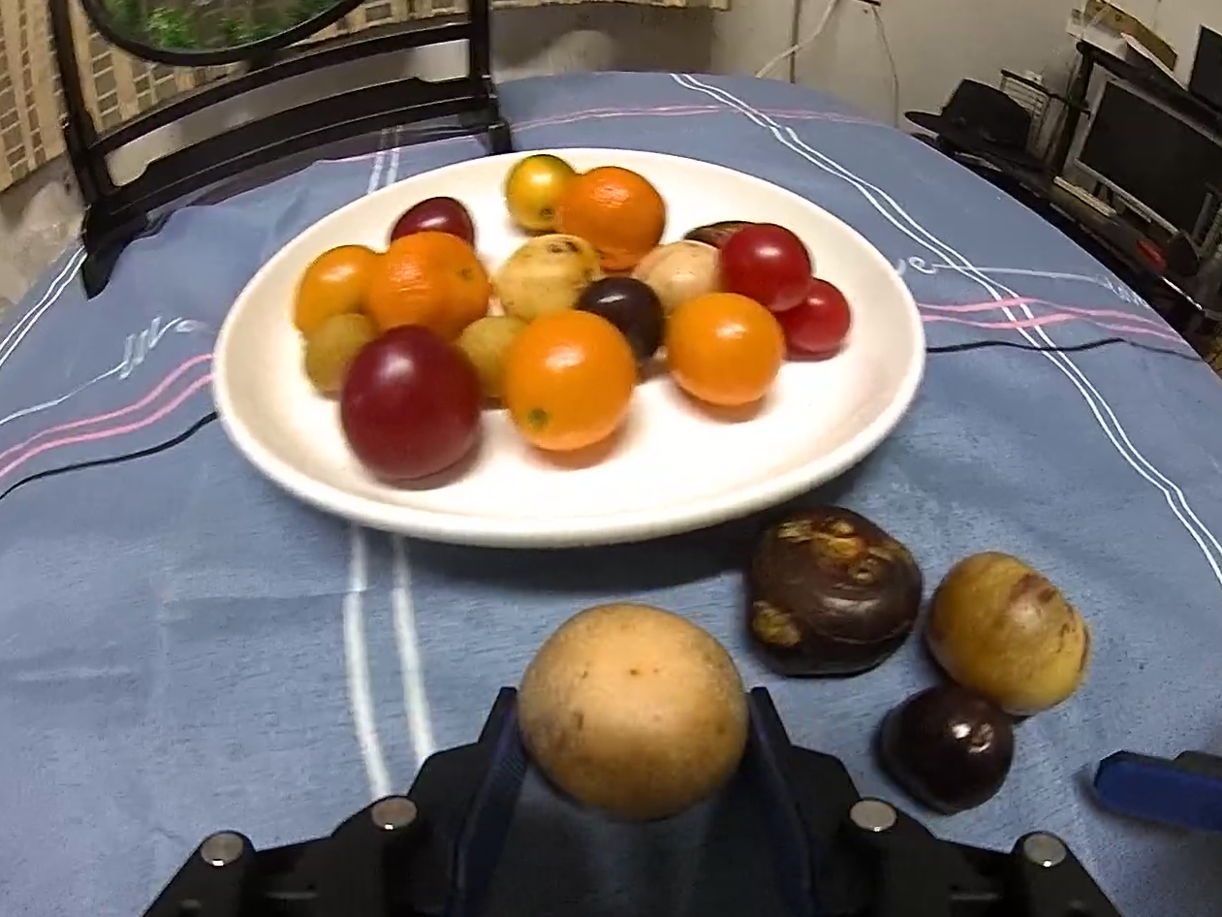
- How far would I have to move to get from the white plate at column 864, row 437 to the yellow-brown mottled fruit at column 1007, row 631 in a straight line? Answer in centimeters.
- Around 6.0 centimeters.
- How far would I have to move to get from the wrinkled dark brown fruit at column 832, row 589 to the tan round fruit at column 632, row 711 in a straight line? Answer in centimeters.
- Around 5.5 centimeters.
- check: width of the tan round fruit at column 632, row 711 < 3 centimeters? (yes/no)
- No.
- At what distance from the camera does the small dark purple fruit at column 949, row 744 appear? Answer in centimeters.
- Around 10.8 centimeters.
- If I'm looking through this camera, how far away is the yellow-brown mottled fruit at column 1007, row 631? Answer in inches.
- Around 4.3 inches.
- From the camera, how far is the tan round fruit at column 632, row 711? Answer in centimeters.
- Around 10.0 centimeters.
